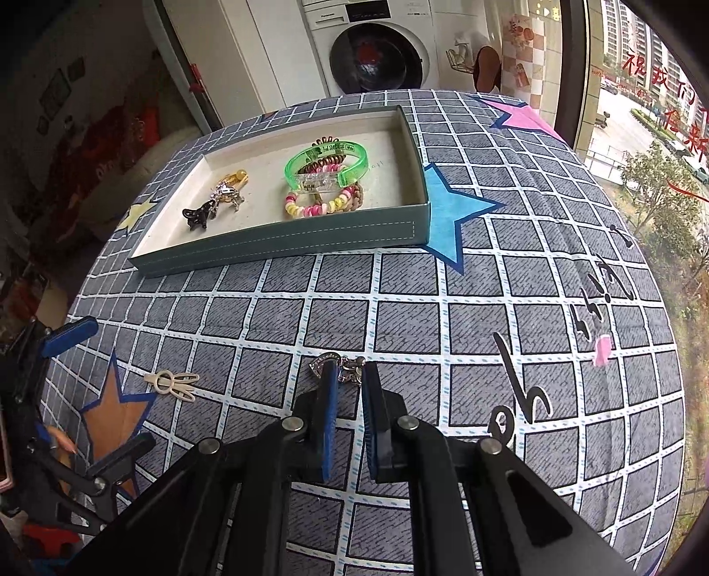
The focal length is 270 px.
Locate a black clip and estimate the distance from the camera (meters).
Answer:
(199, 215), 0.247 meters

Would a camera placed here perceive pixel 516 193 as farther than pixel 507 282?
Yes

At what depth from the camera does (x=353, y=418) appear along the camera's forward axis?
13.4 centimetres

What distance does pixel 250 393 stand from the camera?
153 mm

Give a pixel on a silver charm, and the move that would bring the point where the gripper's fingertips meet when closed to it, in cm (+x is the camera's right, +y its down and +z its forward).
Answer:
(228, 194), offset (-12.0, -14.5, 11.1)

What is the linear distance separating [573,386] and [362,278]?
0.499 ft

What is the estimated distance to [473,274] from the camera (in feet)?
0.534

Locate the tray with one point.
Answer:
[284,241]

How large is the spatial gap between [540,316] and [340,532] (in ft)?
0.545

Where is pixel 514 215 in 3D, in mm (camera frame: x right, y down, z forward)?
(135, -70, 182)

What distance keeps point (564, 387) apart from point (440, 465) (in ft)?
0.369

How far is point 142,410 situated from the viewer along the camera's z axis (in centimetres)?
16.0

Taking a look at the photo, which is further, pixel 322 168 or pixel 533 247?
pixel 322 168

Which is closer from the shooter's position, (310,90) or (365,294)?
(365,294)

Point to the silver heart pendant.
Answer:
(317,364)

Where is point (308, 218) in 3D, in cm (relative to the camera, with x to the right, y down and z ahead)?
(-2.5, -5.4, 16.9)

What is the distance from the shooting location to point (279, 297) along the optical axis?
185 mm

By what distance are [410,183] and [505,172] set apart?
0.101m

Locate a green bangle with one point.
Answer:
[328,166]

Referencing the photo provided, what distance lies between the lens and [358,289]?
0.175 metres

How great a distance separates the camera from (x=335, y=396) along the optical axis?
0.097 m

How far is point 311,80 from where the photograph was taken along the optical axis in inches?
42.43

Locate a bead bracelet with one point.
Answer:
(319,206)
